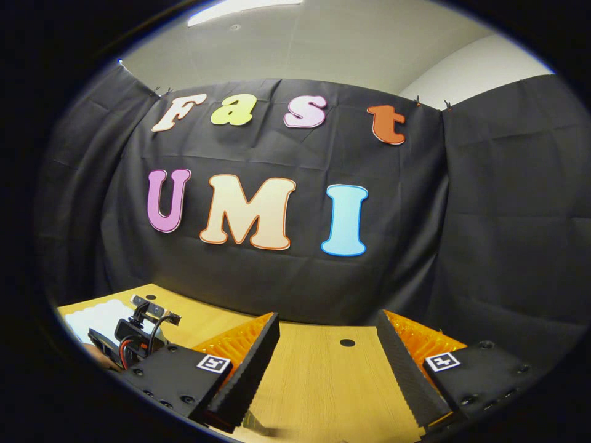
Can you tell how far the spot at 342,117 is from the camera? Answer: 30.5 inches
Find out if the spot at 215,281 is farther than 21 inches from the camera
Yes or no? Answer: Yes
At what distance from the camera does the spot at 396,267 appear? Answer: 28.5 inches
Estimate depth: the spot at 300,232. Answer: 28.6 inches
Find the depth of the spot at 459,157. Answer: 25.5 inches
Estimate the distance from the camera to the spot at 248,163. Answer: 30.0 inches
